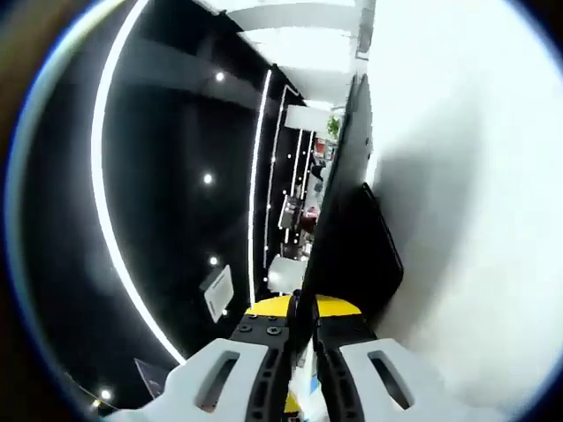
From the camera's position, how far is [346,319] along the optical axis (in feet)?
0.250

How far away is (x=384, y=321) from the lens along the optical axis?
9.9 cm

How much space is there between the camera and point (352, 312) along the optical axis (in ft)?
0.268

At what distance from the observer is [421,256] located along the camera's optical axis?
0.090 metres

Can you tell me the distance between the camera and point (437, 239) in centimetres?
7.9

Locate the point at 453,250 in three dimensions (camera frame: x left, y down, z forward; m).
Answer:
(-0.085, 0.020, 0.062)

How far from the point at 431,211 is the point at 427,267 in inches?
1.49

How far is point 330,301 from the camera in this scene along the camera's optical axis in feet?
0.313

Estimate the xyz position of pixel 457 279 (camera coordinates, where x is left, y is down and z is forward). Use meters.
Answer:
(-0.080, 0.032, 0.053)

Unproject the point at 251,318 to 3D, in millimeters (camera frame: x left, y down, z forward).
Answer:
(16, 54, 82)

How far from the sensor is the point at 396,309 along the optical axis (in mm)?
92

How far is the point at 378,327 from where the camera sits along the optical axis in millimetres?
102

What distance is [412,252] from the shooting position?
101 millimetres
